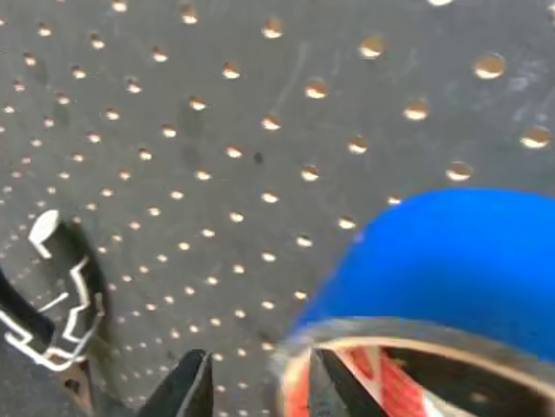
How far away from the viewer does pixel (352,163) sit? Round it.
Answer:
13 cm
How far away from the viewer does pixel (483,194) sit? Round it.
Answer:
12 cm
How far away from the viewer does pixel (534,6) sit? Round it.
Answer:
9 cm
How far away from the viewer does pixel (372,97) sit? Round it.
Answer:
12 cm
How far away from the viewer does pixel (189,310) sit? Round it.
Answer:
22 cm
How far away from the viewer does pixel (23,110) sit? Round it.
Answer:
19 cm
